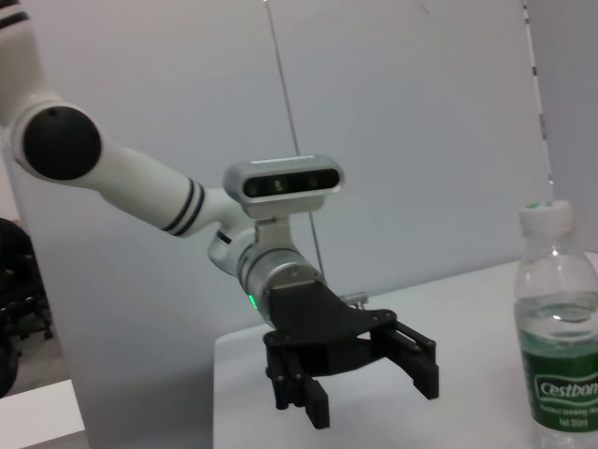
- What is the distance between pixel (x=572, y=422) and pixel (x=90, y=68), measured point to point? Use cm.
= 73.1
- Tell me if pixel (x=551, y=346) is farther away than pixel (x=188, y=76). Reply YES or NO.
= NO
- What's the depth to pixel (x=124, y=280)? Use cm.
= 84.3
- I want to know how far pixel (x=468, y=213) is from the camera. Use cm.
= 92.8
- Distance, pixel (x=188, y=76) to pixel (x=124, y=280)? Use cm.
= 31.4
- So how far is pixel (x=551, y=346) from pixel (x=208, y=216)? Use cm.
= 33.2
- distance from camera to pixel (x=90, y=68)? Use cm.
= 80.3
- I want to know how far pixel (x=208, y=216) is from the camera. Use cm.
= 56.2
